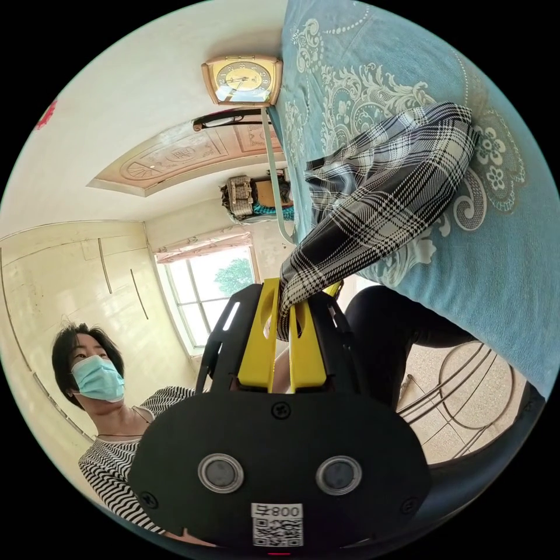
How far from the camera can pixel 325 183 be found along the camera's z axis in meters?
0.298

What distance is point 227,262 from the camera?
3064mm

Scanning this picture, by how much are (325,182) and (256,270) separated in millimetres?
2807

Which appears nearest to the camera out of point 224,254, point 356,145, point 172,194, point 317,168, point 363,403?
point 363,403

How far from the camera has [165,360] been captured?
275.7cm

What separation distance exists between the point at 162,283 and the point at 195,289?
78.9 cm

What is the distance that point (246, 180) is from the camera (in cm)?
182.1

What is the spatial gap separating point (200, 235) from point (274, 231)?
1.354 m

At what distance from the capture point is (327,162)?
263 mm

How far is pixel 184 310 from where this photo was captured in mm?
3457

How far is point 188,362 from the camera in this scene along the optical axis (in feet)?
11.766

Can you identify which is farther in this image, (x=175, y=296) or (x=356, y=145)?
(x=175, y=296)

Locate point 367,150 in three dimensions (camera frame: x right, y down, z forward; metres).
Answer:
(0.120, -0.189, 0.167)

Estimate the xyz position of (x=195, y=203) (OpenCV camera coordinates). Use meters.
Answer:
(-1.575, -1.451, 2.495)

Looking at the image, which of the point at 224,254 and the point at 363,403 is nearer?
the point at 363,403

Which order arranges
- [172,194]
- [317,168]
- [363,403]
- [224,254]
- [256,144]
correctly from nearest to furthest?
1. [363,403]
2. [317,168]
3. [256,144]
4. [172,194]
5. [224,254]

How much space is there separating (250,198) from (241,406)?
217.4cm

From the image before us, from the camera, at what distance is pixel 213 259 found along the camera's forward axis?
3029 millimetres

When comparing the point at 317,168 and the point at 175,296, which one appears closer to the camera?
the point at 317,168

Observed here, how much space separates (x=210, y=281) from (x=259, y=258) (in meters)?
1.165

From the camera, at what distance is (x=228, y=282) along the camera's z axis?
10.605 ft

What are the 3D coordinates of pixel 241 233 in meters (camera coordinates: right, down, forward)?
(-0.717, -0.870, 2.694)

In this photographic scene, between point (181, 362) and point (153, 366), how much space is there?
0.987m
